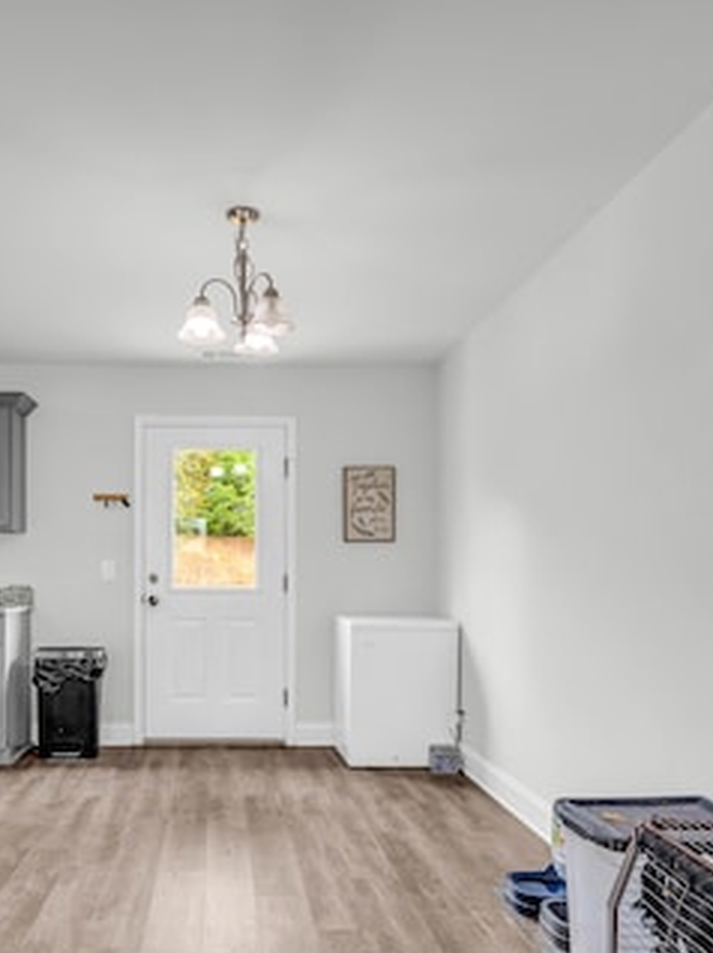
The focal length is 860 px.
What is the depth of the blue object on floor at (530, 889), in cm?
277.5
